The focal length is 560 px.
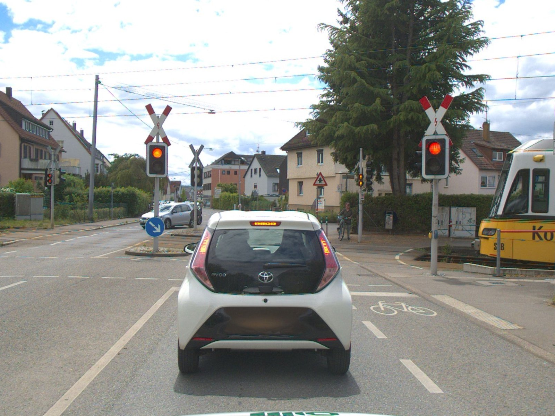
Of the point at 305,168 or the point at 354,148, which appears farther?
the point at 305,168

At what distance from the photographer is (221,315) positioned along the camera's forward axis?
4.89 meters

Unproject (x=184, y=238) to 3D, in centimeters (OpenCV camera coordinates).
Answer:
(-433, 134, 2601)

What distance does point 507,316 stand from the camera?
813cm

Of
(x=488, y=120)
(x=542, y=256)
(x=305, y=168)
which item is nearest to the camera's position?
(x=542, y=256)

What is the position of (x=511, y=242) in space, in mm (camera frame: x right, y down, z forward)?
(6618, 942, 15980)

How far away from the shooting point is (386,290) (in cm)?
1094

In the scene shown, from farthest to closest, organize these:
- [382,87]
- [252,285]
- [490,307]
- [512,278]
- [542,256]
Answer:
[382,87] → [542,256] → [512,278] → [490,307] → [252,285]

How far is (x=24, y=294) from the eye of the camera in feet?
30.7

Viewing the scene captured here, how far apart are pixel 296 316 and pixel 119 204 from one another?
51.4 metres

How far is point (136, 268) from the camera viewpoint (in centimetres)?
1355

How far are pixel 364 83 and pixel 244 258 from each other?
2095 cm

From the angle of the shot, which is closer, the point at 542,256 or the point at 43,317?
the point at 43,317

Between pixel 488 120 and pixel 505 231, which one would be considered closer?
pixel 505 231

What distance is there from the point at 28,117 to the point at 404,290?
5611 centimetres

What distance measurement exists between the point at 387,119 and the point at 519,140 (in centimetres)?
1231

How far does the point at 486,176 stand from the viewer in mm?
18298

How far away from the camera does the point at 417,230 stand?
2782 centimetres

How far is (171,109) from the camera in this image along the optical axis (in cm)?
1723

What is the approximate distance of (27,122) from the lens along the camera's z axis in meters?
57.4

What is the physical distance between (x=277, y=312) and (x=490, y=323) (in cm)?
409

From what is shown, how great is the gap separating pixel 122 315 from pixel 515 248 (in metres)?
12.1

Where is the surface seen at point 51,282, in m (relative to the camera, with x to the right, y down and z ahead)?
(-4.41, 1.38, 10.81)
